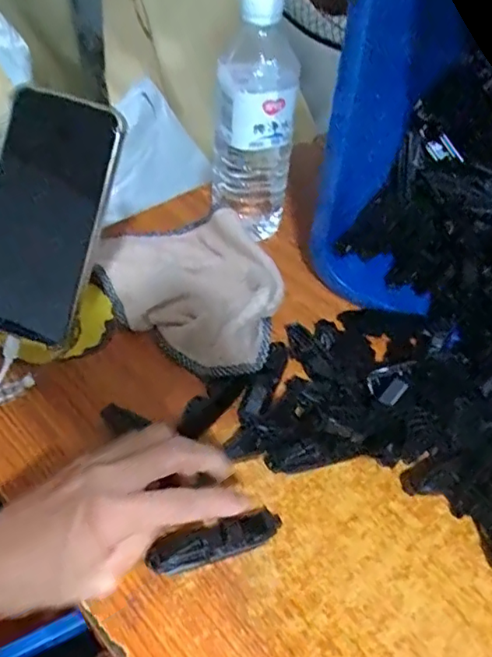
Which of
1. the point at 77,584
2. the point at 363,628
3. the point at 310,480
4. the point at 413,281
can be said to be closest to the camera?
the point at 77,584

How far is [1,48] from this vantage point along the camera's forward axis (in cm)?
102.1

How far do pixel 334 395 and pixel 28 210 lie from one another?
24.6cm

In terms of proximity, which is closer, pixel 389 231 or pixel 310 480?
pixel 310 480

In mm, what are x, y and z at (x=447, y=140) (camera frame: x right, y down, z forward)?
(185, -172, 527)

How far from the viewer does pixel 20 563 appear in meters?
0.272

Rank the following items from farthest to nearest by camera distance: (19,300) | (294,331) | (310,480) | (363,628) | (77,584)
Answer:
(294,331) → (19,300) → (310,480) → (363,628) → (77,584)

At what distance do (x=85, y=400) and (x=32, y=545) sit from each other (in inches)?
6.41

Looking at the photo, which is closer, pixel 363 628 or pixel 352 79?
pixel 363 628

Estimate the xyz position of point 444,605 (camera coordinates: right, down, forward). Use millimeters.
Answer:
(115, 161, 333)

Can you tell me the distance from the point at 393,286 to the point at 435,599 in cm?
27.8

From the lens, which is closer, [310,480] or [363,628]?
[363,628]

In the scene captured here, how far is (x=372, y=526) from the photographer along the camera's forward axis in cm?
36.5

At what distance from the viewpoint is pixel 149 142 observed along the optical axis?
0.800 m

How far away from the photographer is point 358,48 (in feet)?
1.293

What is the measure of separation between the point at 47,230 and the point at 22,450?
0.155m

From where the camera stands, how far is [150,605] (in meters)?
0.324

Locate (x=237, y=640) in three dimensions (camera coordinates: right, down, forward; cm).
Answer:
(-0.4, 17.0, 31.4)

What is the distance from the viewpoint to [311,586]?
0.336m

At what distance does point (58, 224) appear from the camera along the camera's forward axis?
0.400 m

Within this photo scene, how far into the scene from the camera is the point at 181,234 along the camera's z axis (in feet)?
1.802

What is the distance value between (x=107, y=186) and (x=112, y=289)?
0.371 ft

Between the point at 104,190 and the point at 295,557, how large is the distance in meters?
0.268
